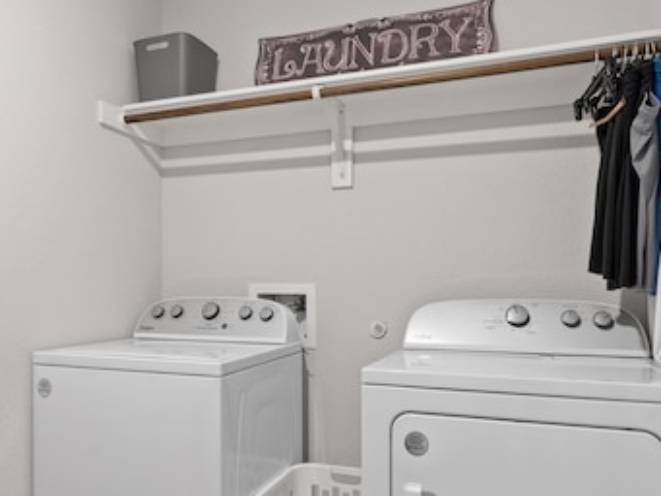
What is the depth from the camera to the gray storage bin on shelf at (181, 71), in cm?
225.2
